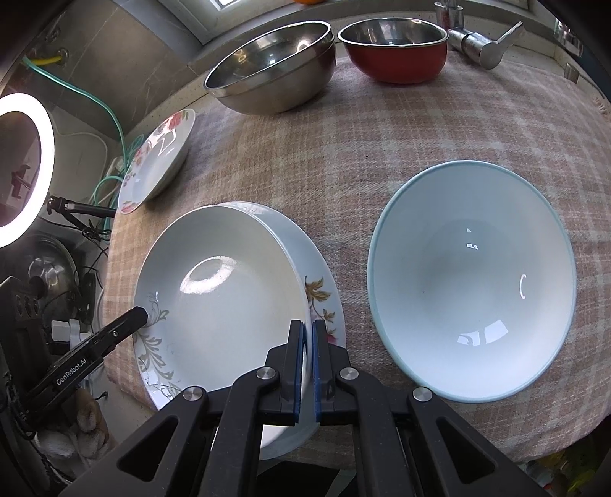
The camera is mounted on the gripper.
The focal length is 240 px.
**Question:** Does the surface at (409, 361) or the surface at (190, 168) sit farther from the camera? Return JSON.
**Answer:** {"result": "surface at (190, 168)"}

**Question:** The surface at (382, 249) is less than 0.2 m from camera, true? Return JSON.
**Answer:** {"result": true}

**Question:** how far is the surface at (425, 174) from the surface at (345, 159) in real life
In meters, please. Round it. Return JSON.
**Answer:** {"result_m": 0.09}

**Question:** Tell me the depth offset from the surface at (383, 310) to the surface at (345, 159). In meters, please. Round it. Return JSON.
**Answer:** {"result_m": 0.08}

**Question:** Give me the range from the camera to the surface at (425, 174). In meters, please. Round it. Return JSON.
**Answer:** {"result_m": 0.10}

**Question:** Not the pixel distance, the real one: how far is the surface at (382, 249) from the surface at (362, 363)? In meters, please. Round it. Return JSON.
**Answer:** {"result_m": 0.08}

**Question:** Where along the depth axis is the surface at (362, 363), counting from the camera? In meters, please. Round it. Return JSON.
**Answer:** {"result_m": 0.14}

